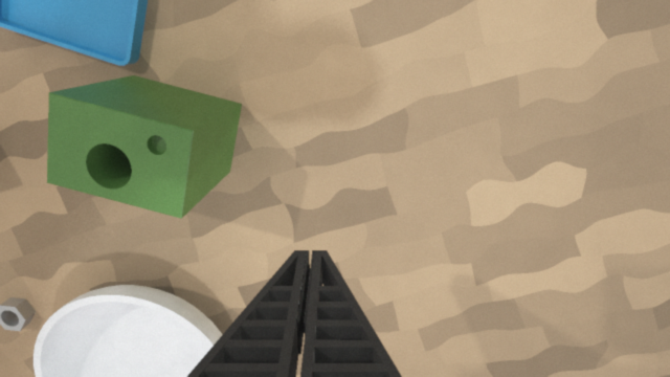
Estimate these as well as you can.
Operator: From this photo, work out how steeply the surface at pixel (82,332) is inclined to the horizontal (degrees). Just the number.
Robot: 40
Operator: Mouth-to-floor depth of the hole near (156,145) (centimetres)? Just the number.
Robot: 0.4
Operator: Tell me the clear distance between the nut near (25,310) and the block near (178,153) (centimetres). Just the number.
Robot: 14.3
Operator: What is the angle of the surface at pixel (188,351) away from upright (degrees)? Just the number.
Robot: 90
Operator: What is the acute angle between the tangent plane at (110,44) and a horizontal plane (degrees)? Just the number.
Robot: 0
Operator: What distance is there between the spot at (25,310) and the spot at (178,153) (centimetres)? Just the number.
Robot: 21.0
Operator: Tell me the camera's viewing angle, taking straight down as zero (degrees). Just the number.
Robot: 20
